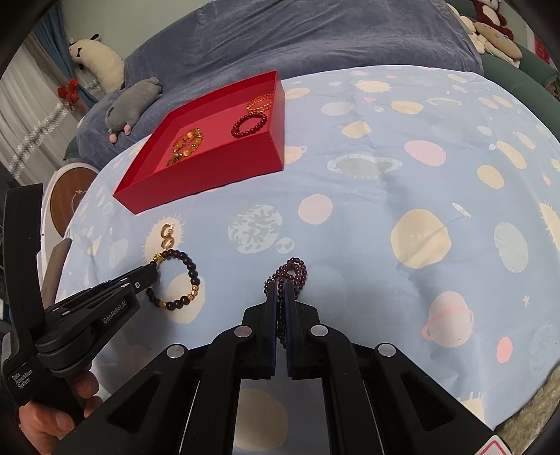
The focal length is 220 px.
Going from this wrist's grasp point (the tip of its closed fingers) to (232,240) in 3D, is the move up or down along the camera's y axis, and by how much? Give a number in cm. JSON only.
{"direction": "up", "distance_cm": 3.2}

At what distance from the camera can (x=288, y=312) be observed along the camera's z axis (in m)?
0.094

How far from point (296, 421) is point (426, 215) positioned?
0.569ft

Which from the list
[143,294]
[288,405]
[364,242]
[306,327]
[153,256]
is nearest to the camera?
[306,327]

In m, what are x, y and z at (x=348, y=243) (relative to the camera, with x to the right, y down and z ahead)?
(0.050, 0.006, 0.156)

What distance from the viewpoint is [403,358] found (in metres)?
0.059

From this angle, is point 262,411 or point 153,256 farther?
point 153,256

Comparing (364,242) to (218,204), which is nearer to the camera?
(364,242)

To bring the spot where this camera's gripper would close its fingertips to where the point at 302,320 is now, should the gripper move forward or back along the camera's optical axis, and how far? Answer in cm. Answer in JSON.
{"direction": "back", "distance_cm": 4.1}

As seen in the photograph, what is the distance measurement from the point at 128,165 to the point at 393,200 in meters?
0.561

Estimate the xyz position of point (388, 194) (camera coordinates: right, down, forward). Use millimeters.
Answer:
(90, -34, 165)

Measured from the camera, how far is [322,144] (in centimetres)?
22.7

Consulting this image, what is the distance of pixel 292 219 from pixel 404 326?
0.120 metres

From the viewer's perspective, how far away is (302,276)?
15.0 centimetres

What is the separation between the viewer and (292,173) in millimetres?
214

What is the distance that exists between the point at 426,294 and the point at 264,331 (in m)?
0.105

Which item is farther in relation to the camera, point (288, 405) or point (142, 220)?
point (142, 220)

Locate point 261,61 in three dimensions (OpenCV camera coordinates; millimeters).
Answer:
(-86, -750, 713)

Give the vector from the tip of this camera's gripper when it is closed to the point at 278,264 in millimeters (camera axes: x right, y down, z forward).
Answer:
(-3, -15, 36)

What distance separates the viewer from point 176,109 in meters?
0.358

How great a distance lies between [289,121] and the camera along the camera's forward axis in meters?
0.276

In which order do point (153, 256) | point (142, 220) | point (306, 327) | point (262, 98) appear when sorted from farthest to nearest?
point (262, 98)
point (142, 220)
point (153, 256)
point (306, 327)

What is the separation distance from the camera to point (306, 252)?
163 millimetres

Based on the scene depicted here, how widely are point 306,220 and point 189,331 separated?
0.136 meters

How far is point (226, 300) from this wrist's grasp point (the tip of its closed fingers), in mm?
57

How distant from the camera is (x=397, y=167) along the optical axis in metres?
0.178

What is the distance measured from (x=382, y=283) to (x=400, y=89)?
333 millimetres
